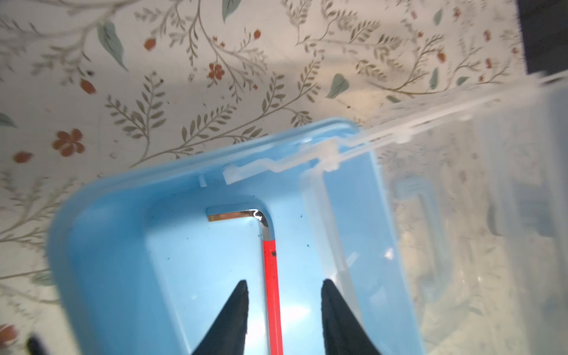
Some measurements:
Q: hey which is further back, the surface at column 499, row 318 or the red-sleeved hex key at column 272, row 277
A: the surface at column 499, row 318
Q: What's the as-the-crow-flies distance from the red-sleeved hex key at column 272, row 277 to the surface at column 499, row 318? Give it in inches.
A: 14 inches
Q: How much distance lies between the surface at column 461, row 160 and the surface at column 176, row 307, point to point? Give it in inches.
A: 14 inches
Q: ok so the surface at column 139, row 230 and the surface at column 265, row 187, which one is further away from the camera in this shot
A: the surface at column 265, row 187
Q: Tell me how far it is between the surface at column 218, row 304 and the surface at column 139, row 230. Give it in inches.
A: 3 inches
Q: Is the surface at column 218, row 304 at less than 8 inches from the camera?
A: yes
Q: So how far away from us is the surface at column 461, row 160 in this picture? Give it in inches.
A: 10 inches
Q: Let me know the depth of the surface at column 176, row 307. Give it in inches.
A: 6 inches
